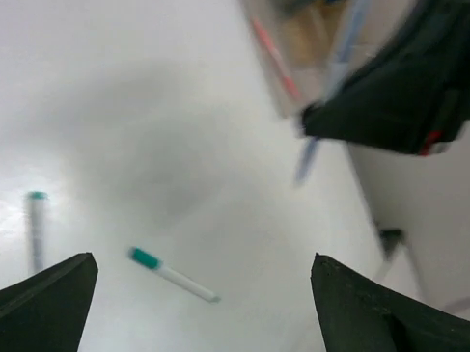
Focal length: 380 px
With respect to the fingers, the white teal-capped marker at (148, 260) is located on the left.
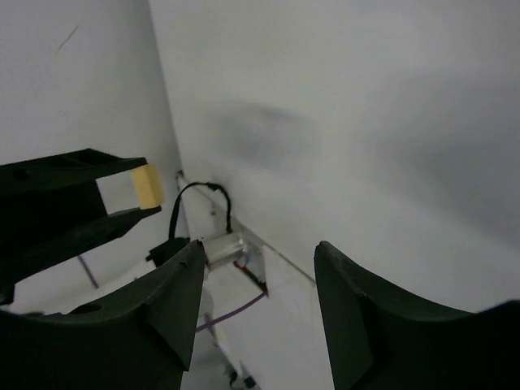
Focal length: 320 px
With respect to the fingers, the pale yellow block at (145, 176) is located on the left.
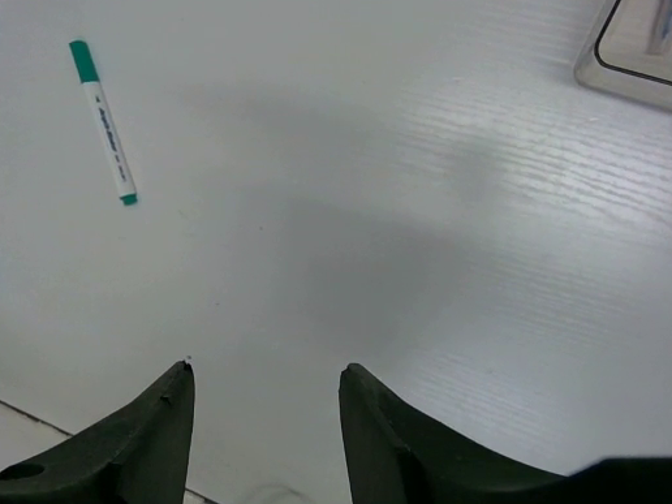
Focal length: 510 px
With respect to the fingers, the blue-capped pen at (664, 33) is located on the right.
